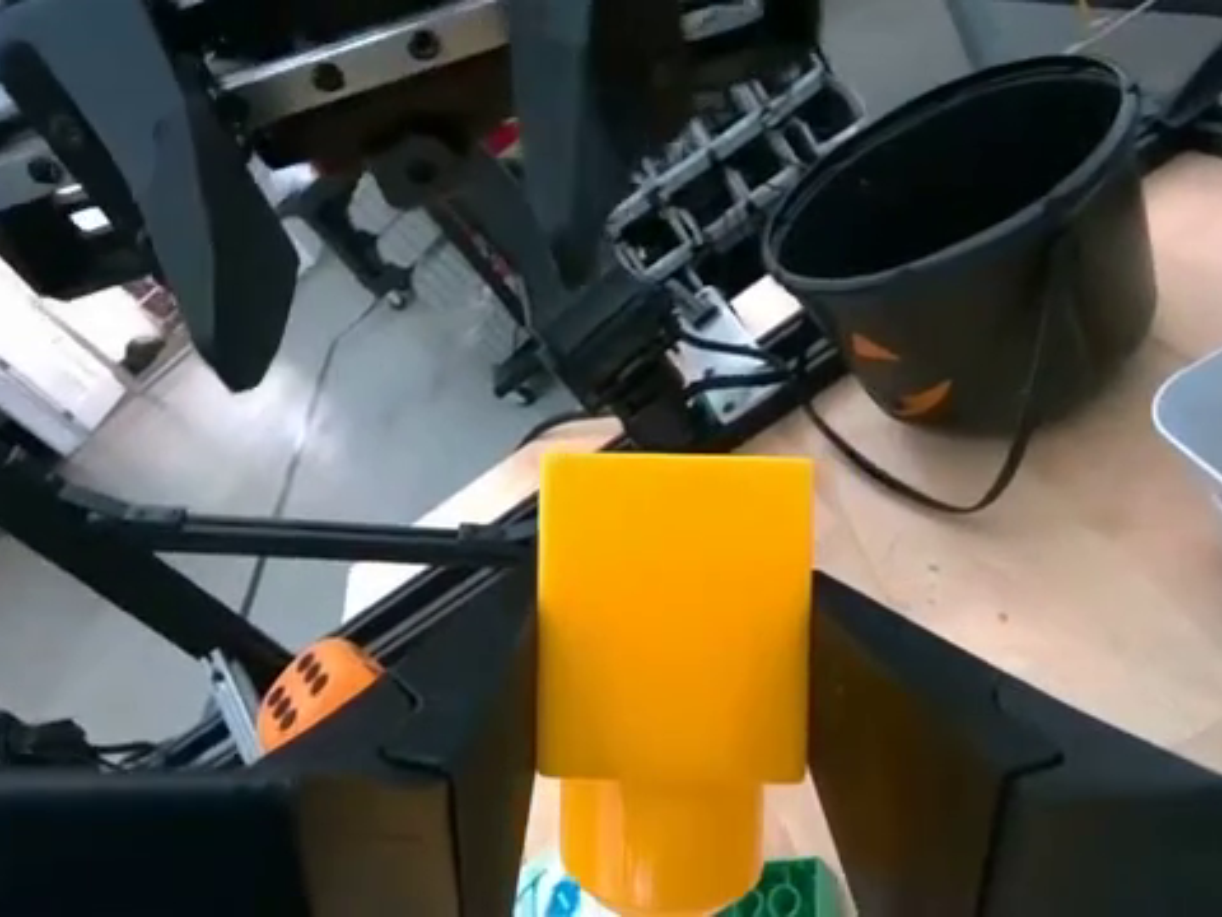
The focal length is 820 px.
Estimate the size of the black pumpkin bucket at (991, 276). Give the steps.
True size: about 19.2 cm
Edges: (878, 120), (1124, 360)
Size in pixels = sqrt((1124 - 878)^2 + (360 - 120)^2) = 344 px
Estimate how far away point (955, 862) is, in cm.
6.5
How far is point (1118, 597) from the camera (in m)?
0.34
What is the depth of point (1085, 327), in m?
0.37
